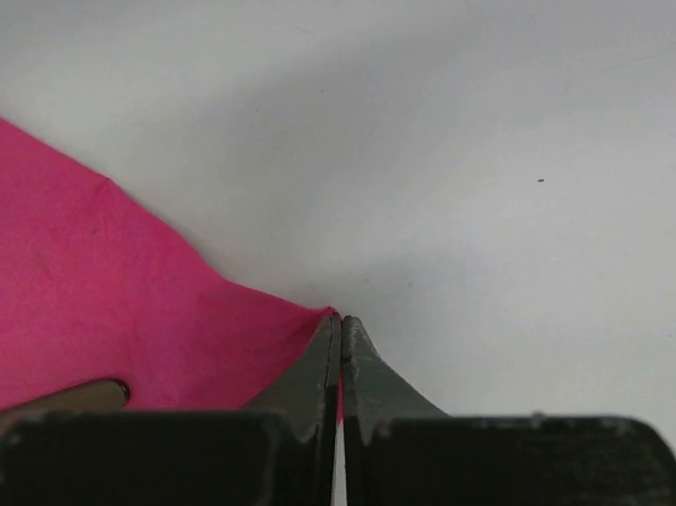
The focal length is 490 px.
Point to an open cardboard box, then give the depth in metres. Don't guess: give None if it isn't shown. None
Point to a napkin, then give the depth in metres. Don't guess: give None if it isn't shown. (69,294), 0.162 m
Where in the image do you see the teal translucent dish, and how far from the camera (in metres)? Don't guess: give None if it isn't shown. None
